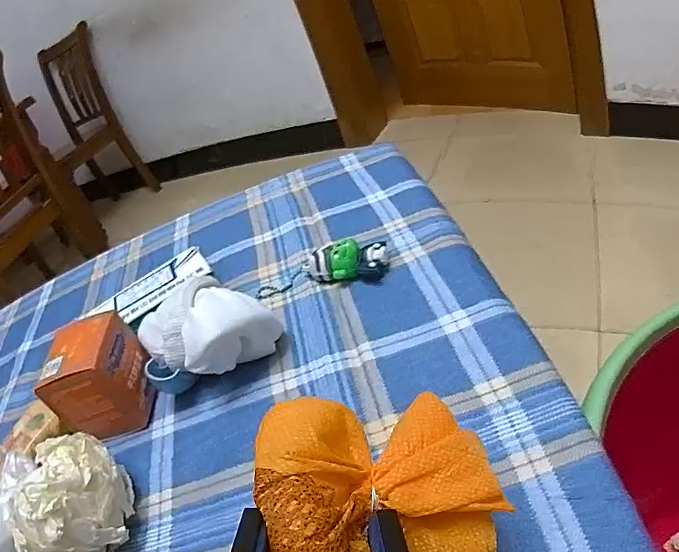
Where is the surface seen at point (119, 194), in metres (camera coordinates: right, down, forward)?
(-1.155, -0.478, 2.576)

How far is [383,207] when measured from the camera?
352mm

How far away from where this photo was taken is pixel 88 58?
1.98 metres

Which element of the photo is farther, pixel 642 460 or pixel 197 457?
pixel 642 460

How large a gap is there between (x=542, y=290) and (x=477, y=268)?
0.88 m

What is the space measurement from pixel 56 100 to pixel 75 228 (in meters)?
1.05

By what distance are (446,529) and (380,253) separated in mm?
189

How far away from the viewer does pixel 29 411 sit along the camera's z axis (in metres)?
0.26

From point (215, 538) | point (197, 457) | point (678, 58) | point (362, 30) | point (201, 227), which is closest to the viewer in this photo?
point (215, 538)

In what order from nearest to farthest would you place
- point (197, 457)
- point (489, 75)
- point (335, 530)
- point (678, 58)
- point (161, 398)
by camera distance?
point (335, 530), point (197, 457), point (161, 398), point (678, 58), point (489, 75)

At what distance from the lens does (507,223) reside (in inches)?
51.20

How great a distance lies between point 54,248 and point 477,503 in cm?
255.7

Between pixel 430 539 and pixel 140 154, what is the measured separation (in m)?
2.54

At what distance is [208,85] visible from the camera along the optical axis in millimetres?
2026

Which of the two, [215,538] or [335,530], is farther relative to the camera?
[215,538]

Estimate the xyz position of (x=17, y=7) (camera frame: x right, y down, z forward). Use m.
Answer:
(-1.512, -1.425, 1.934)

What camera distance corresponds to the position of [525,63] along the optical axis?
5.815ft

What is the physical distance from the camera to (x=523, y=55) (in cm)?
176.1

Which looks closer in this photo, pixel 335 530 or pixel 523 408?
pixel 335 530

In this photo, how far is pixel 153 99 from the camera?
7.002 ft

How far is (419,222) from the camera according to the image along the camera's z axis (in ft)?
1.05

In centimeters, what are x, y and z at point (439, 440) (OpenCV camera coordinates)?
(2.6, 4.1, 12.4)

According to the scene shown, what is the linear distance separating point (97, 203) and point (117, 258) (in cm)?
247.5
